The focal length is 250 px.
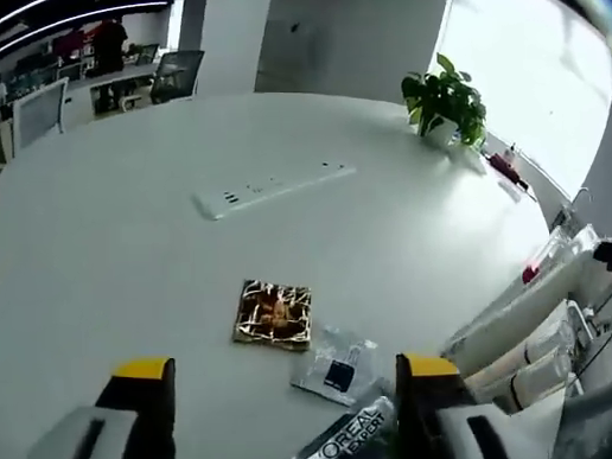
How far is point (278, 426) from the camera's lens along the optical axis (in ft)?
0.440

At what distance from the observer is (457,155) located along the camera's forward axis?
0.796 m

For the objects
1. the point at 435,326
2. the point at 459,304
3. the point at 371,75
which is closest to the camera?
the point at 435,326

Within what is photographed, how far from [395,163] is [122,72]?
2.516 m

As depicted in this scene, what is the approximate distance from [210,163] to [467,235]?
0.463m

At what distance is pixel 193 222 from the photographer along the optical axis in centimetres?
26.8

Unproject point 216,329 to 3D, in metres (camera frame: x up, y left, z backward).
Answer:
(-0.080, 0.072, -0.182)

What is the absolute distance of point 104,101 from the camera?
2.231 meters

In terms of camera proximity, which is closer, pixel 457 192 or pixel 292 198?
pixel 292 198

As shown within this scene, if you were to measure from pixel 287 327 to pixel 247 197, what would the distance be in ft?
0.619

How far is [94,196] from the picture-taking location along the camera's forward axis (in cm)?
26.3

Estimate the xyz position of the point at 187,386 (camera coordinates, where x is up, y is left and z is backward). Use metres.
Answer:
(-0.113, 0.084, -0.140)

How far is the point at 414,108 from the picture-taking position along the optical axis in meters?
0.830

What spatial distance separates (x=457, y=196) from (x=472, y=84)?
6.651 feet

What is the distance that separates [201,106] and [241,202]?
507 millimetres

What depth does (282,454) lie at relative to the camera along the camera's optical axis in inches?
4.64

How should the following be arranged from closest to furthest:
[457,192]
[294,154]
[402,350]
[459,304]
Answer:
[402,350] → [459,304] → [294,154] → [457,192]

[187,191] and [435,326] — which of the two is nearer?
[435,326]

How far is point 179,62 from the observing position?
139.3cm

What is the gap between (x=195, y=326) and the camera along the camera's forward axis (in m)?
0.178

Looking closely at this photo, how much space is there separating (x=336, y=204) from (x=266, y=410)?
0.276 m

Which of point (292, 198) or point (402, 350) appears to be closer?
point (402, 350)

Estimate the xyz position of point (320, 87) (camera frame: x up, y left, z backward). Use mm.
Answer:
(1689, -201, -2630)
